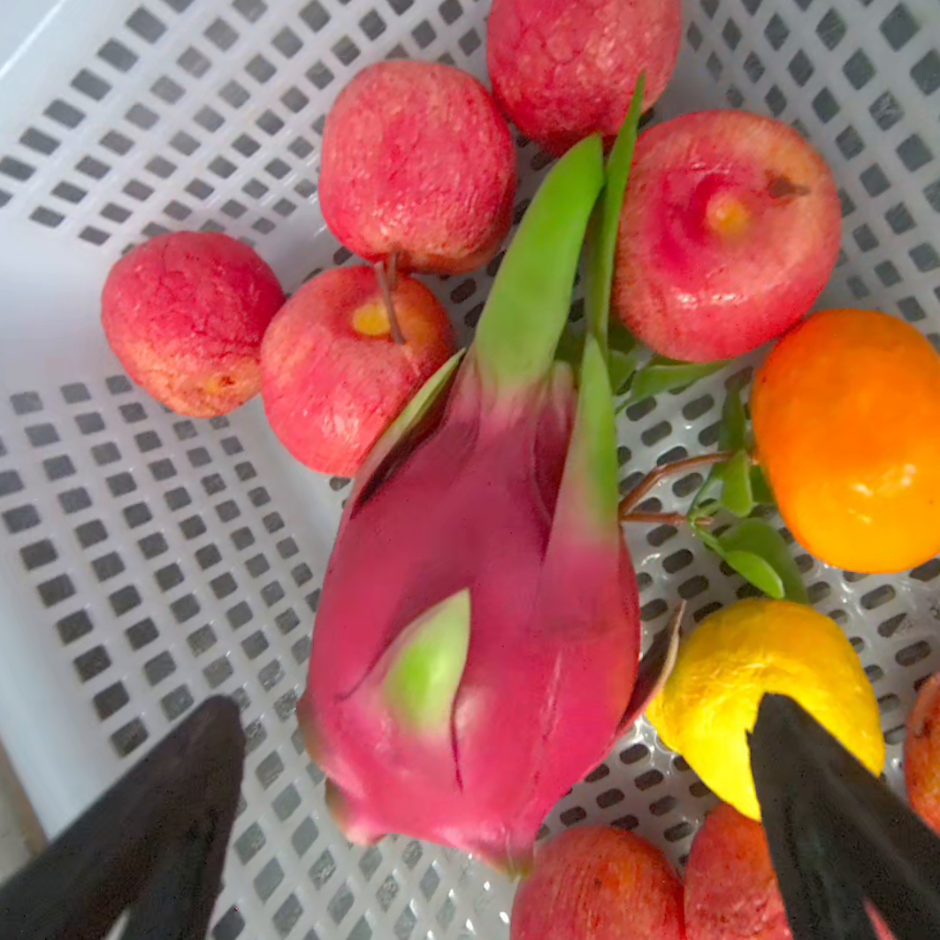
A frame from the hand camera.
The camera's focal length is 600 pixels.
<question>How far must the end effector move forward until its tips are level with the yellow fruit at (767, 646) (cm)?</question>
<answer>Approx. 4.6 centimetres.</answer>
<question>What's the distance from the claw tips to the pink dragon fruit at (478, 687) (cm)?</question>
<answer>Looks like 2.7 centimetres.</answer>
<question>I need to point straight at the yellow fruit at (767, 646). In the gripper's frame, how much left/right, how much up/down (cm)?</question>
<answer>It's 7.1 centimetres to the right and 3.6 centimetres down in the gripper's frame.</answer>
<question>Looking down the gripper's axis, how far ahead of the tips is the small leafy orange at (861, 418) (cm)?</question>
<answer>The small leafy orange at (861, 418): 5.3 centimetres.</answer>
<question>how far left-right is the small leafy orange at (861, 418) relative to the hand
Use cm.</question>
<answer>Close to 8.3 centimetres to the right.</answer>
